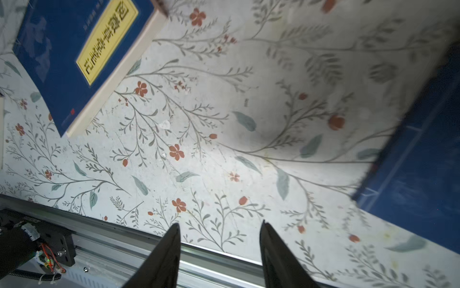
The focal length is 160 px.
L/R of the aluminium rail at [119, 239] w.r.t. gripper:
Left.
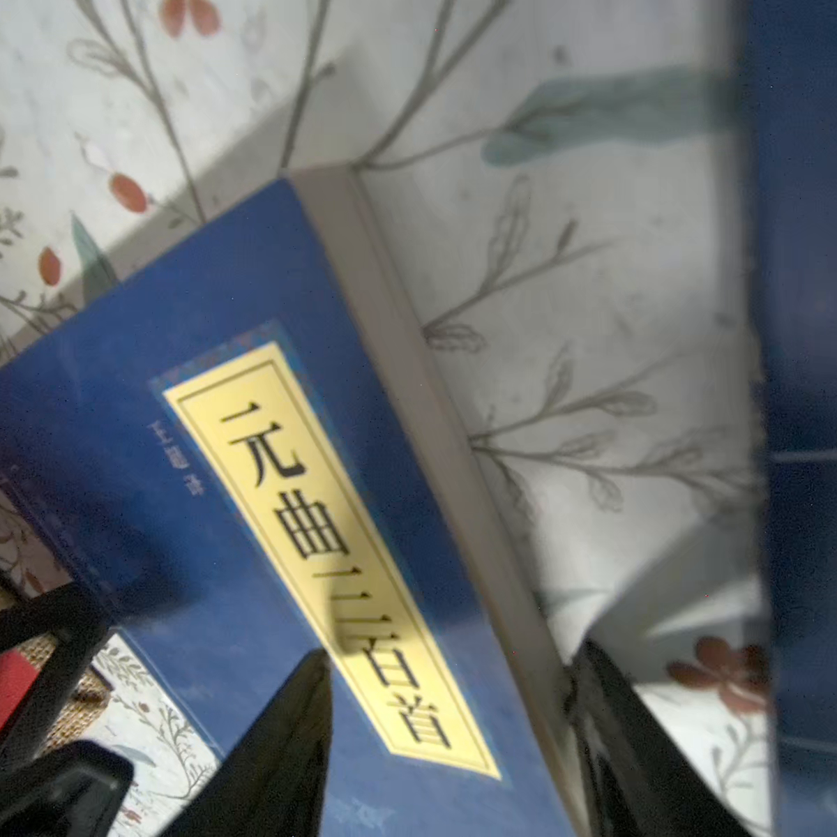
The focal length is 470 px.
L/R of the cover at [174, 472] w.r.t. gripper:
Left.
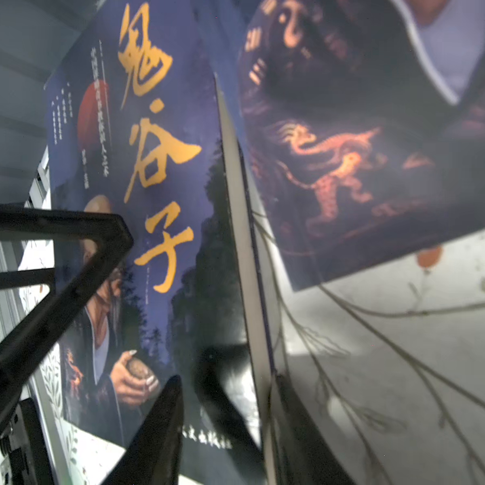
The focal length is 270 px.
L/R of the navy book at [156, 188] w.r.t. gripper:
Left.
